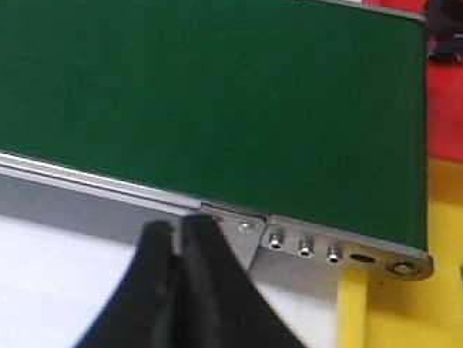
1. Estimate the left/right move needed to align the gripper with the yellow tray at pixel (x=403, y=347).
117 mm to the right
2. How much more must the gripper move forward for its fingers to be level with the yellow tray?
approximately 204 mm
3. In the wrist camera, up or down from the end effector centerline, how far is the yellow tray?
192 mm down
